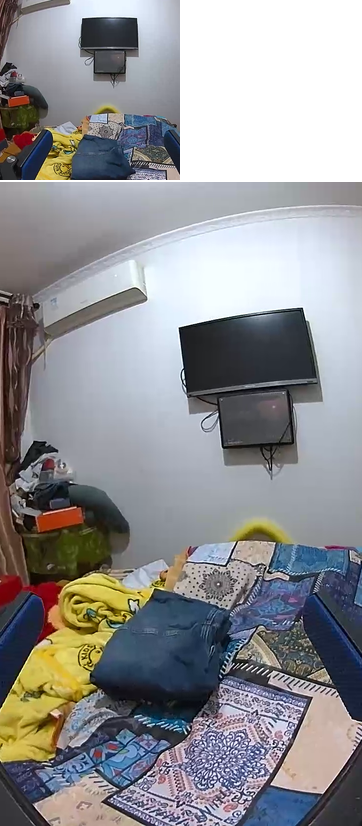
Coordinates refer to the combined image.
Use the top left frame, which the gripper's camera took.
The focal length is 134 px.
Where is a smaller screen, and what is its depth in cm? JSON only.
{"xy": [110, 62], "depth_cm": 159.0}
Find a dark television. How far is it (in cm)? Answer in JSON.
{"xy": [110, 33], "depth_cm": 154.3}
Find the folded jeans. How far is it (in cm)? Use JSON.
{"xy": [101, 159], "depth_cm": 48.3}
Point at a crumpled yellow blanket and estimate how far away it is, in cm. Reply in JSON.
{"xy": [55, 161], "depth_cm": 53.2}
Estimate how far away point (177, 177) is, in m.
0.401
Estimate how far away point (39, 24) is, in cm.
158.1
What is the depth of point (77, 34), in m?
1.609
